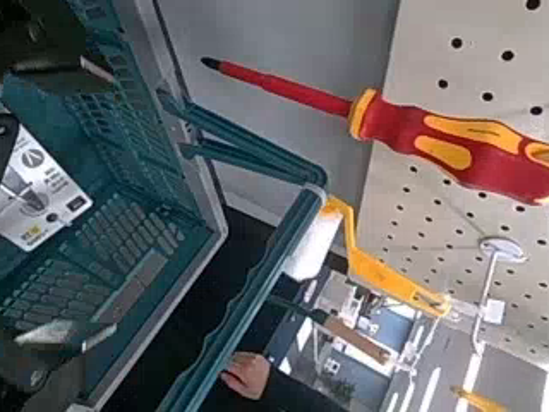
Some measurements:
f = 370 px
### What's the camera depth reading for the crate near (114, 107)?
(A) 291 millimeters
(B) 190 millimeters
A

### Which is closest to the camera between point (146, 212) and point (280, 253)?
(A) point (146, 212)
(B) point (280, 253)
B

### What is the distance between the camera and point (517, 189)?
(A) 161 millimeters
(B) 93 millimeters
A

### Please report the distance between the lens and point (301, 217).
(A) 96 millimeters
(B) 455 millimeters
(C) 209 millimeters
(D) 989 millimeters
C

### Is point (518, 74) or is point (477, 285) the farther one from the camera?
(A) point (477, 285)
(B) point (518, 74)
A

### How far is the crate near (114, 107) from point (518, 74)?
(A) 278 millimeters
(B) 611 millimeters
A

### How far is point (517, 189) away from point (146, 212)?
(A) 667 millimeters
(B) 342 millimeters
(C) 1299 millimeters
(D) 2529 millimeters
B

